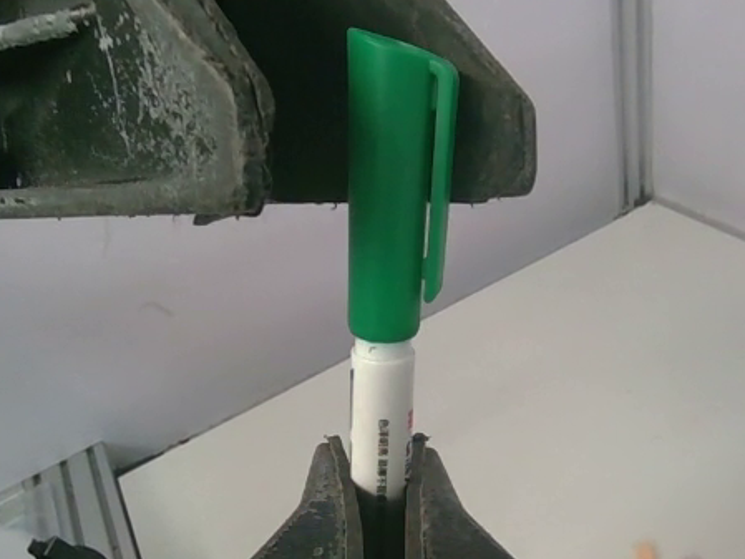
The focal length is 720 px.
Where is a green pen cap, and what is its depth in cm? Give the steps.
Location: (402, 82)
Endpoints: (402, 42), (404, 340)
Size in the image = √((404 - 402)² + (340 - 42)²) = 298 px
Actual size ≈ 4.0 cm
Distance from the camera = focal length × actual size / size in the image = 720 × 4.0 / 298 = 9.7 cm
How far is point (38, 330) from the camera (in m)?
0.680
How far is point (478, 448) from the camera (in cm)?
64.1
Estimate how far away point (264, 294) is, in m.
0.770
